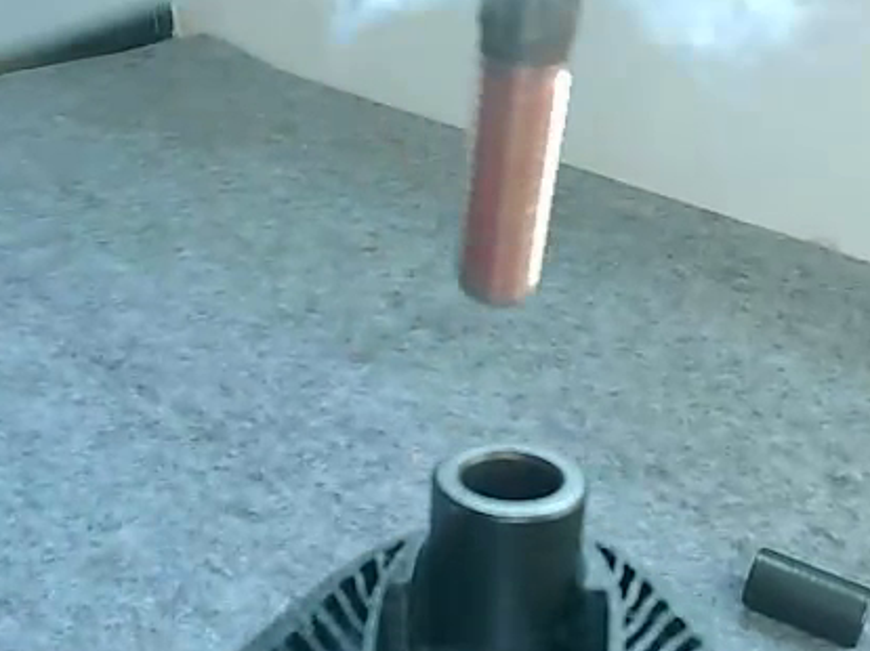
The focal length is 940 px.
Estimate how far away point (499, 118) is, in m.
0.098
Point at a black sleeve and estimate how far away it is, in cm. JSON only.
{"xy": [507, 599], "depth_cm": 11.6}
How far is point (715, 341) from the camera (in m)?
0.409
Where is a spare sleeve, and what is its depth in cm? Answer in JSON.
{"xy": [810, 597], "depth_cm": 27.0}
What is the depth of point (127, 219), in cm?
47.1
